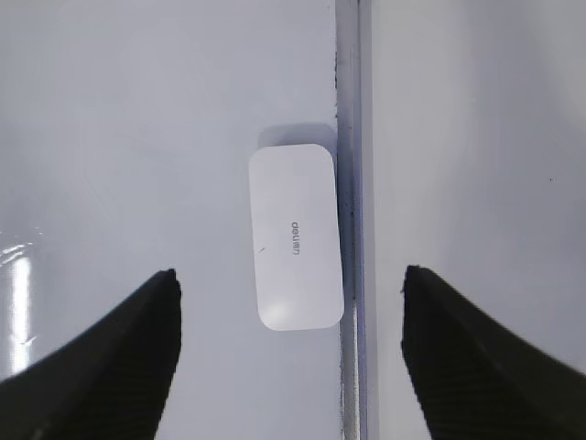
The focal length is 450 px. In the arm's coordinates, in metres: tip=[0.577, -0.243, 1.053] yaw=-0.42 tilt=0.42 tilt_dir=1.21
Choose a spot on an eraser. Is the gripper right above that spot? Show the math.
Eraser: pixel (296, 237)
Where the gripper would land: (293, 236)
Offset right in the image ~ 0.002 m
Offset up in the image ~ -0.001 m
Image right, in the arm's axes = (cos(yaw), sin(yaw)) = (cos(-0.42), sin(-0.42)) = (0.913, -0.408)
Image up, in the arm's axes = (-sin(yaw), cos(yaw)) = (0.408, 0.913)
Move = offset right * image right + offset up * image up = 0.002 * (0.913, -0.408) + (-0.001) * (0.408, 0.913) = (0.001, -0.002) m
Target = tip + move = (0.577, -0.243) + (0.001, -0.002) = (0.578, -0.245) m
Length of the move = sqrt(0.001**2 + (-0.002)**2) = 0.002 m
Lined up (within 0.02 m)? 0.002 < 0.02, so yes
